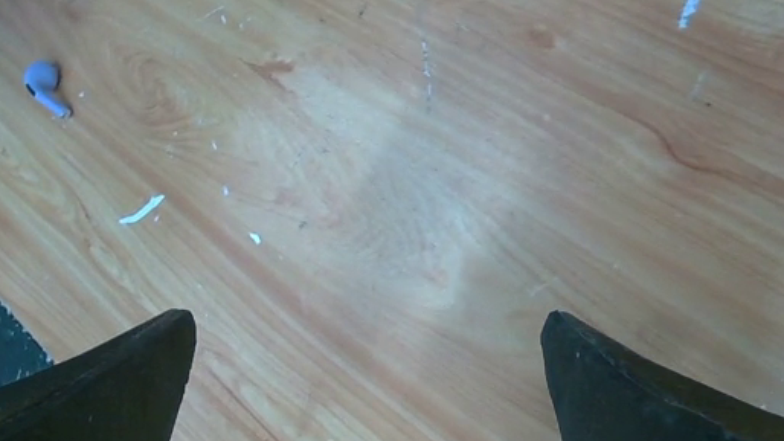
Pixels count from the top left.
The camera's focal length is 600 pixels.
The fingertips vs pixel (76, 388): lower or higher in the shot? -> Higher.
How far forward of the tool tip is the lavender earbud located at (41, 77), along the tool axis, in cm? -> ~18.2 cm.
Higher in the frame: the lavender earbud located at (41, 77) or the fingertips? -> The lavender earbud located at (41, 77).
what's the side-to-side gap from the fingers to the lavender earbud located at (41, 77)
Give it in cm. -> 17.4 cm left.
